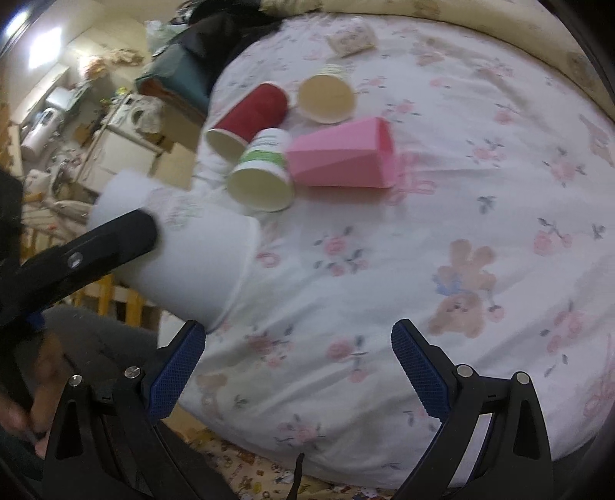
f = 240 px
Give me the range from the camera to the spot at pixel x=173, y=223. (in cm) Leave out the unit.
9.2
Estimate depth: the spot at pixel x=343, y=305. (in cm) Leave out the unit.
19.9
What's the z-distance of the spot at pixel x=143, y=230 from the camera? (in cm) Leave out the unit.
8.1
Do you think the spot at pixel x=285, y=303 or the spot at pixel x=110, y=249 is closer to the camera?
spot at pixel x=110, y=249
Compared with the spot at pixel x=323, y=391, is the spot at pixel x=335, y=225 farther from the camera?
yes
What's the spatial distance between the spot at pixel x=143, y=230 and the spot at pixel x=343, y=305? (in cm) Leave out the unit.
16.4
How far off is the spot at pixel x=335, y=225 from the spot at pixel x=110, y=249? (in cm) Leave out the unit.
19.2
